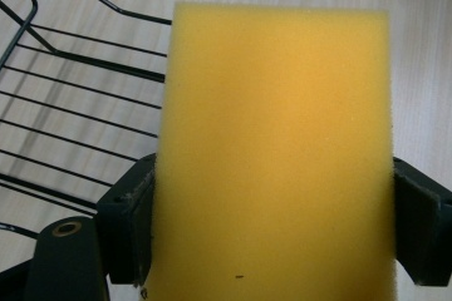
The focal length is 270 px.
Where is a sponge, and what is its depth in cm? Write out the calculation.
Pixel: (273, 156)
Endpoints: (158, 152), (391, 152)
Size in the image = 391 - 158 = 233 px
True size ~ 6.8 cm
Distance = focal length * true size / size in the image = 270 * 6.8 / 233 = 7.9 cm
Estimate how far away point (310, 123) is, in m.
0.08
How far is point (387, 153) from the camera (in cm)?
7.9
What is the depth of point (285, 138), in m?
0.08
